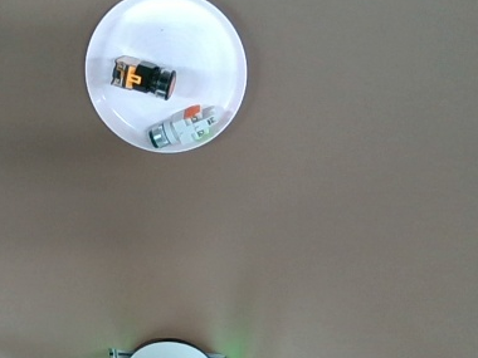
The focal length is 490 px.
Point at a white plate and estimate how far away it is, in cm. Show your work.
Location: (166, 28)
Opposite edges: (86, 70), (245, 70)
Span in the image = 245 − 86 = 159 px
Actual span ≈ 18.2 cm
Depth = focal length × actual span / span in the image = 490 × 18.2 / 159 = 56.1 cm
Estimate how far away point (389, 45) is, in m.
0.536
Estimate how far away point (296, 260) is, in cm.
68.1
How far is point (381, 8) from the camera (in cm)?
51.8
